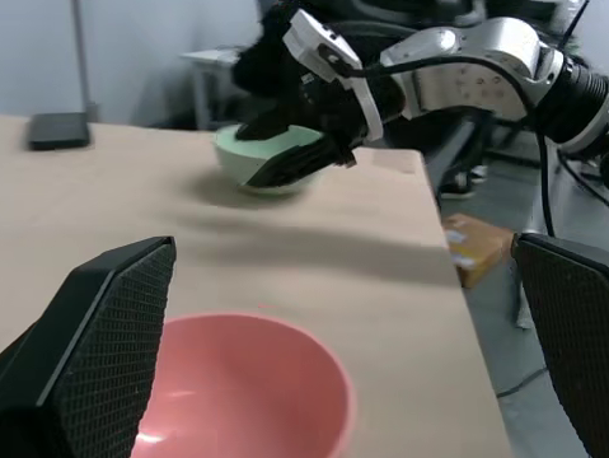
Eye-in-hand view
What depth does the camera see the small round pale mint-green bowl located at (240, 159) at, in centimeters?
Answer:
50.1
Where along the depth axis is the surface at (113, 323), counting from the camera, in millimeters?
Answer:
74
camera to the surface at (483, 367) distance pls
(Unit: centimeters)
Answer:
32.2
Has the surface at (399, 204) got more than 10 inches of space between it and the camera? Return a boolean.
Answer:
True
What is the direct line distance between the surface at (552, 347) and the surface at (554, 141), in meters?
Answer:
0.349
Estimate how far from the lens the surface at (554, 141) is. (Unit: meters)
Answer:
0.391
